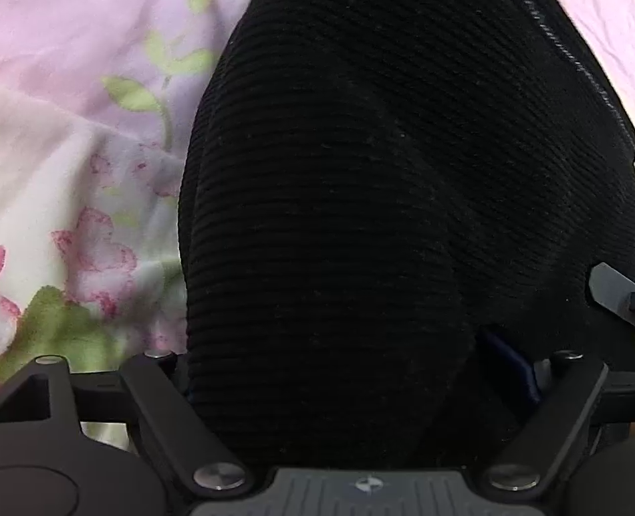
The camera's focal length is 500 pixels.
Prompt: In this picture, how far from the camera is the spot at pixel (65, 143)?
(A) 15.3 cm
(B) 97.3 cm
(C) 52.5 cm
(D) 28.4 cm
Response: (A) 15.3 cm

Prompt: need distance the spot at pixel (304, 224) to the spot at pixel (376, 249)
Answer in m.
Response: 0.015 m

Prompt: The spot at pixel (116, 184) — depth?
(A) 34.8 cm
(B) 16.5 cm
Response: (B) 16.5 cm

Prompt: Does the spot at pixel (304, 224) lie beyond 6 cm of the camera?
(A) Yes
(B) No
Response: (A) Yes

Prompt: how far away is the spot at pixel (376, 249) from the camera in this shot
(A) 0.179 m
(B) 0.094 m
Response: (B) 0.094 m

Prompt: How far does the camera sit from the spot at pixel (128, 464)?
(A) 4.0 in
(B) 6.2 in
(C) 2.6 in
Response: (C) 2.6 in

